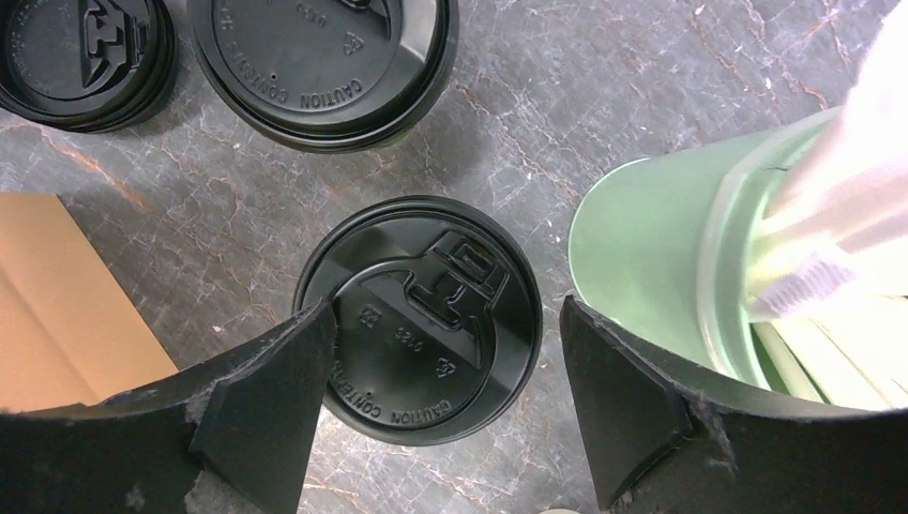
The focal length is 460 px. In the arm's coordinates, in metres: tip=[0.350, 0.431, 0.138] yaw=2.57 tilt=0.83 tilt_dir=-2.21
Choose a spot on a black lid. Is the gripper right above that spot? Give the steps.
Black lid: at (421, 272)
Spot straight below the gripper: (446, 308)
Offset right in the image ≈ -0.008 m
Offset up in the image ≈ 0.013 m
Image right, in the arm's axes = (cos(yaw), sin(yaw)) = (cos(2.57), sin(2.57)) = (-0.841, 0.541)
Image up, in the arm's axes = (-sin(yaw), cos(yaw)) = (-0.541, -0.841)
Move = offset right * image right + offset up * image up = -0.008 * (-0.841, 0.541) + 0.013 * (-0.541, -0.841) = (0.000, -0.015) m
Target = tip + move = (0.350, 0.431) + (0.000, -0.015) = (0.350, 0.416) m
Distance to move = sqrt(0.000^2 + (-0.015)^2) = 0.015 m
Lined up (within 0.02 m)? 0.015 < 0.02, so yes
